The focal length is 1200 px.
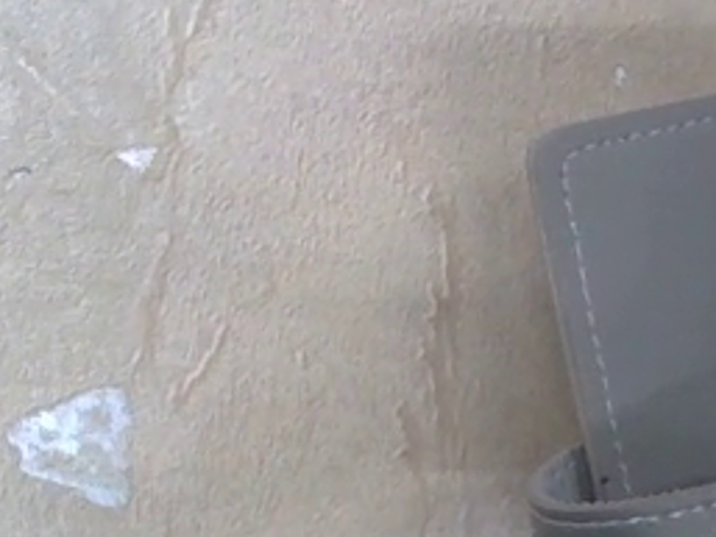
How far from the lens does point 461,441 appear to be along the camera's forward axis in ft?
0.605

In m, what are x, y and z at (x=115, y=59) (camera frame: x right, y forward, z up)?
(-0.031, 0.176, 0.027)

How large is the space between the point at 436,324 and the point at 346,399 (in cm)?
1.7

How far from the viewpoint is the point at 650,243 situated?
15.0 centimetres

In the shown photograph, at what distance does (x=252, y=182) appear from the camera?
0.586 ft

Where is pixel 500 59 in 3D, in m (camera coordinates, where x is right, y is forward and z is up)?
(0.021, 0.178, 0.030)

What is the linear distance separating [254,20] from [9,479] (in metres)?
0.073

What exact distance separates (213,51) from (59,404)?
5.4 centimetres

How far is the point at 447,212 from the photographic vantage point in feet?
0.591

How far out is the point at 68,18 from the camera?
0.575ft

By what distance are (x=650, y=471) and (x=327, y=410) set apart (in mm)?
52

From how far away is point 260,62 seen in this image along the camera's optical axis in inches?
6.96

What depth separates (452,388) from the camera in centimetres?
18.3

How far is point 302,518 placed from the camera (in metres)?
0.185

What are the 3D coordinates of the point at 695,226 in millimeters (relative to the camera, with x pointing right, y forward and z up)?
(43, 151, 6)

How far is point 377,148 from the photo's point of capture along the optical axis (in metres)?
0.179

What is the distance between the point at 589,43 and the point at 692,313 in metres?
0.048

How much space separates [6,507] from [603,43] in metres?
0.109
